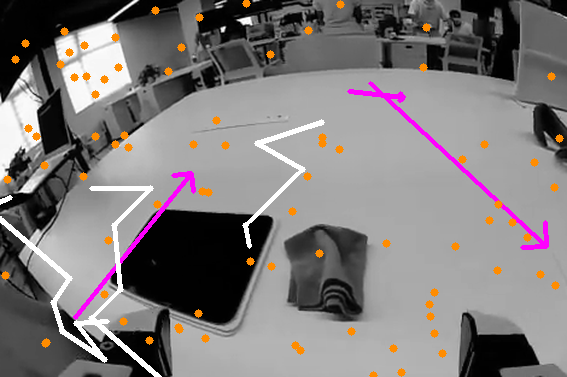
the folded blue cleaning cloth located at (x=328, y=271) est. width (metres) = 0.076
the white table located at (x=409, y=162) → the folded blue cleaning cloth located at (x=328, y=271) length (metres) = 0.255
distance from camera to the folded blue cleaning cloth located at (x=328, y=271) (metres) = 0.220
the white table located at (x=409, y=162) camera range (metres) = 0.382
